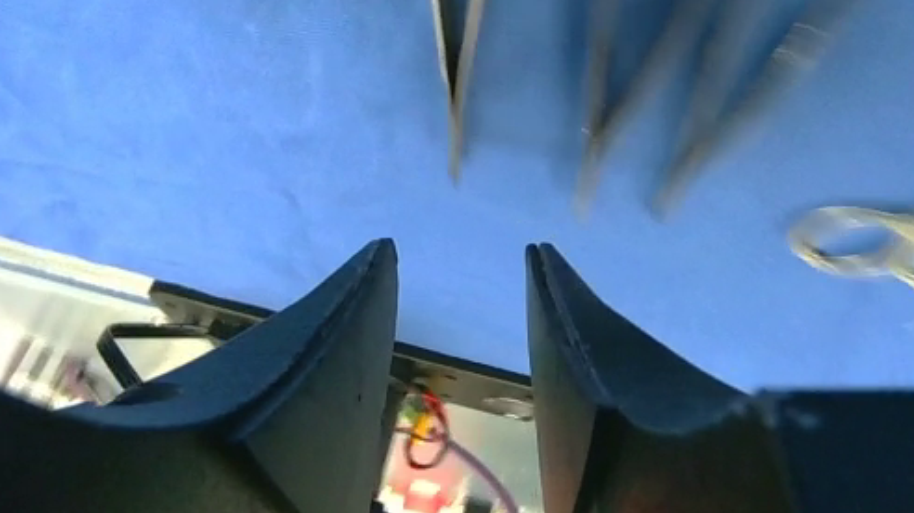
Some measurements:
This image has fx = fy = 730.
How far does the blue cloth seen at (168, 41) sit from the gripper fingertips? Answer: 0.088m
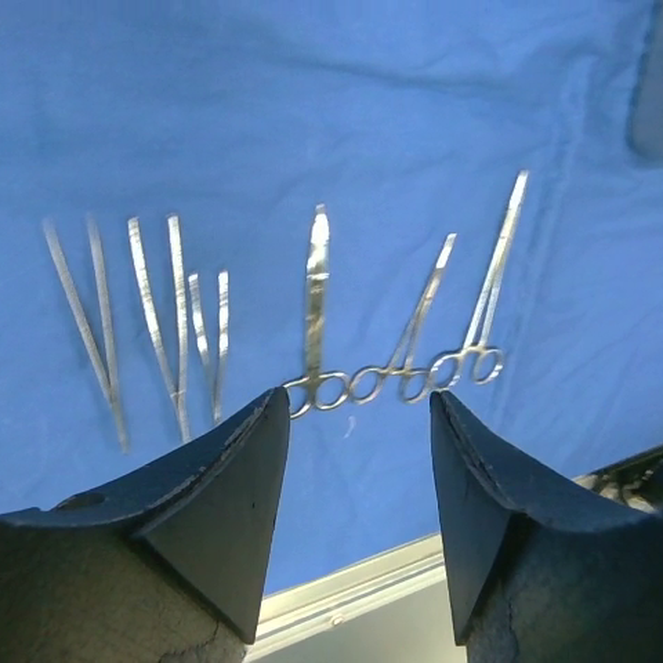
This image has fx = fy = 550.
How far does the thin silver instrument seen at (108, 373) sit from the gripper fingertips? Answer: 0.182m
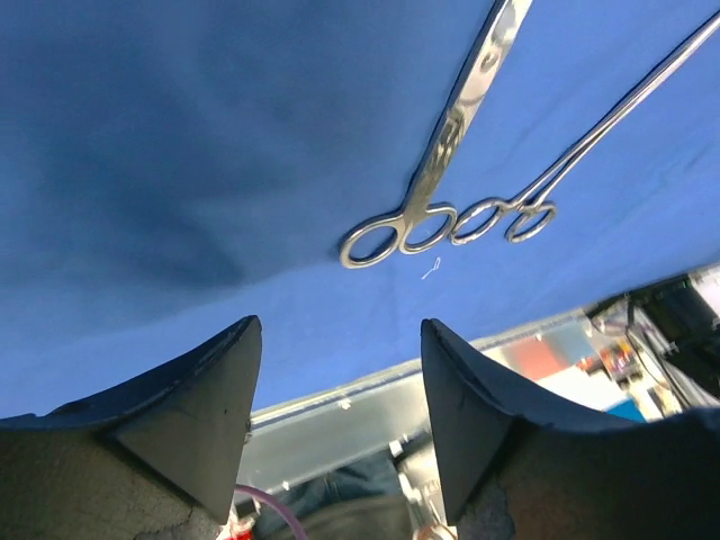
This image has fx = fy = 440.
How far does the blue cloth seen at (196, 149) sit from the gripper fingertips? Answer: 0.073m
